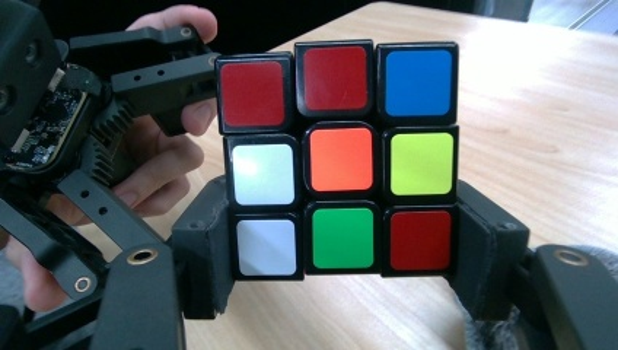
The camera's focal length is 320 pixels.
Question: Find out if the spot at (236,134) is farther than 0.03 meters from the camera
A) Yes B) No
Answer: A

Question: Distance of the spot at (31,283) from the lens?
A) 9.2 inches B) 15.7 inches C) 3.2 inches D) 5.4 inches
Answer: D

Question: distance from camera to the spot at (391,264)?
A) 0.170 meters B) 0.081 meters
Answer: B

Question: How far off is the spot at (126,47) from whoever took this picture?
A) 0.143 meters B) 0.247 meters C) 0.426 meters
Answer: A

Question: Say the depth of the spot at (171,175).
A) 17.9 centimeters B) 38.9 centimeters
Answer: A

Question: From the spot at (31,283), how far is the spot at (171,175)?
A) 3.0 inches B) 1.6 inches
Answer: A

